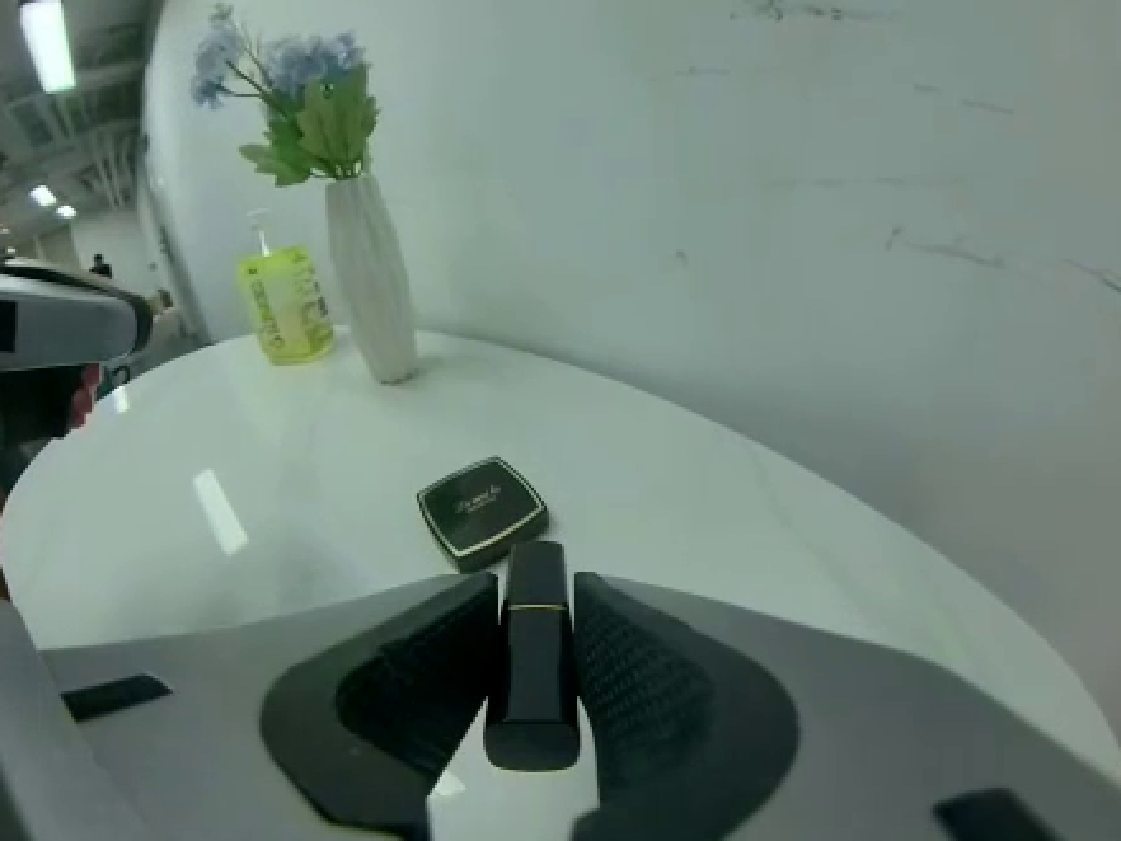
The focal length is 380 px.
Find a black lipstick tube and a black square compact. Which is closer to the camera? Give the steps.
Black lipstick tube: pixel (532, 651), depth ≈ 9.6 cm
Black square compact: pixel (484, 509), depth ≈ 22.4 cm
Depths: 9.6 < 22.4
Answer: black lipstick tube
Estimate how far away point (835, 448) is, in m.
0.284
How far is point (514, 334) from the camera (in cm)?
46.0
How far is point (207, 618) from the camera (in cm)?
17.1
